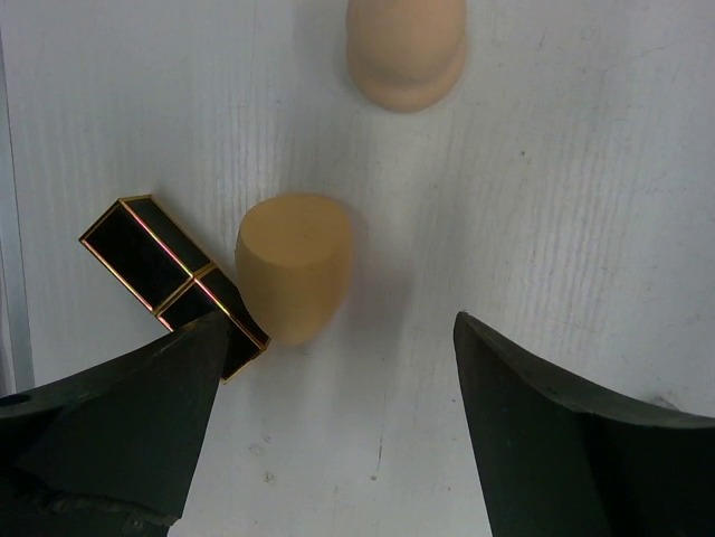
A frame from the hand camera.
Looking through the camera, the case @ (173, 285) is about 15.6 centimeters away.
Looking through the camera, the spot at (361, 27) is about 11.6 centimeters away.
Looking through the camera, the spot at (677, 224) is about 16.9 centimeters away.
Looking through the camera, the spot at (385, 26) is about 11.1 centimeters away.
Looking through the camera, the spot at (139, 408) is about 9.1 centimeters away.
